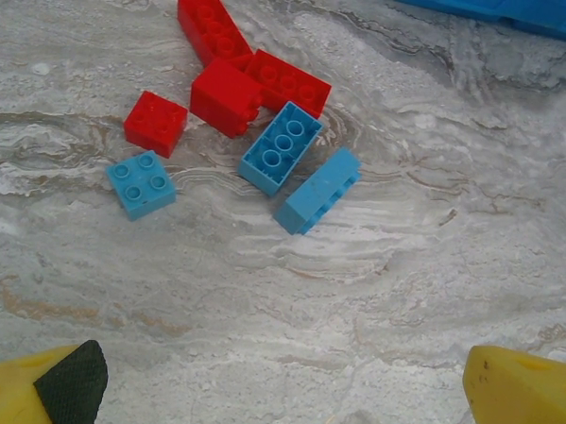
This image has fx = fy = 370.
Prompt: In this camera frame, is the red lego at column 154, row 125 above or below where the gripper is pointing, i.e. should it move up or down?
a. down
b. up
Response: b.

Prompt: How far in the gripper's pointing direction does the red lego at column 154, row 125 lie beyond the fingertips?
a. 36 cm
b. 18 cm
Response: b.

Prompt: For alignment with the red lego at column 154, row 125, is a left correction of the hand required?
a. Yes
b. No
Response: a.

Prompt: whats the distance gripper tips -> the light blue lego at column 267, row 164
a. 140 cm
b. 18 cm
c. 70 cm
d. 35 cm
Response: b.

